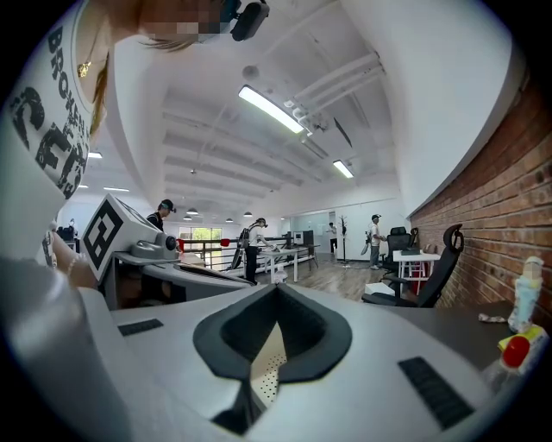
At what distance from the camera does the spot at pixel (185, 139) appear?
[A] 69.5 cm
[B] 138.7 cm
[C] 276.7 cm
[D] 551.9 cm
C
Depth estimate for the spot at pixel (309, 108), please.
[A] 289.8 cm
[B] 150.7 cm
B
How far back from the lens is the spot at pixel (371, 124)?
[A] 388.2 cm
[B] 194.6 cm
B
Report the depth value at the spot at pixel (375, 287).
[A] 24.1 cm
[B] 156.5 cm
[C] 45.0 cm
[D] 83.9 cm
B
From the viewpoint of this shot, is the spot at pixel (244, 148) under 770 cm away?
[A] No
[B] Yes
B
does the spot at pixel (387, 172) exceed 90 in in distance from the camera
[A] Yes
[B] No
A
